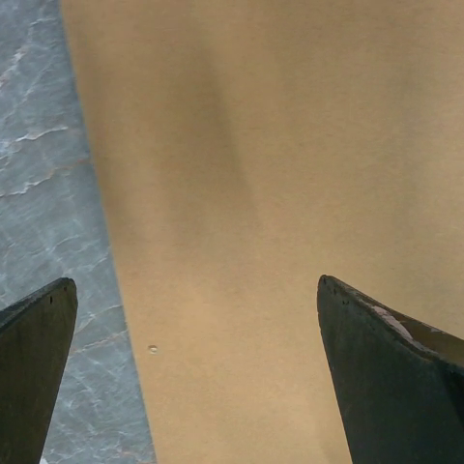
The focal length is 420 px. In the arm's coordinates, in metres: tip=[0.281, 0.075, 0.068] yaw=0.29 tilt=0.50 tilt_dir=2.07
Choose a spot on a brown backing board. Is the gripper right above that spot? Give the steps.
Brown backing board: pixel (357, 140)
Spot straight below the gripper: (208, 227)
Offset right in the picture ≈ 0.064 m
Offset up in the picture ≈ 0.043 m
Picture right, in the arm's axes = (cos(yaw), sin(yaw)) = (cos(0.29), sin(0.29)) = (0.958, 0.286)
Picture up, in the arm's axes = (-sin(yaw), cos(yaw)) = (-0.286, 0.958)
Move = offset right * picture right + offset up * picture up = 0.064 * (0.958, 0.286) + 0.043 * (-0.286, 0.958) = (0.049, 0.059) m
Goal = tip + move = (0.281, 0.075) + (0.049, 0.059) = (0.330, 0.134) m
Distance to move = sqrt(0.049^2 + 0.059^2) = 0.077 m
Lined up (within 0.02 m)? 0.077 >= 0.02, so no
